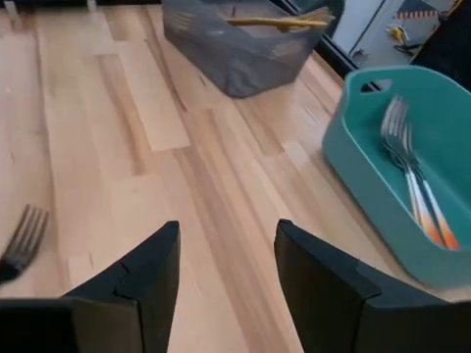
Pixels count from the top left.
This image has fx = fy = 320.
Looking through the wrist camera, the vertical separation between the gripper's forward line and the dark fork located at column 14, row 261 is 8 centimeters down.
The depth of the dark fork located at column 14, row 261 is 23 centimeters.
